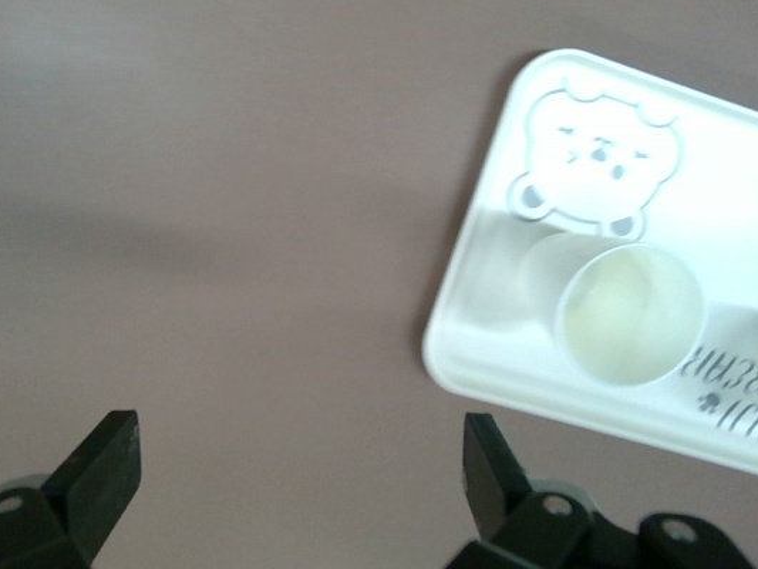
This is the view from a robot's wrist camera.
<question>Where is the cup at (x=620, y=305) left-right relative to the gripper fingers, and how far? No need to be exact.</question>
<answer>right by 8 inches</answer>
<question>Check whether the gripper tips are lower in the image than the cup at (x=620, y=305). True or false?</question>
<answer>true</answer>
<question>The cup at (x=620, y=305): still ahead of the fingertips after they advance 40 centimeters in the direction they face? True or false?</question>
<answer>false</answer>
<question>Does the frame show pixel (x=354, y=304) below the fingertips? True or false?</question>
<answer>false</answer>
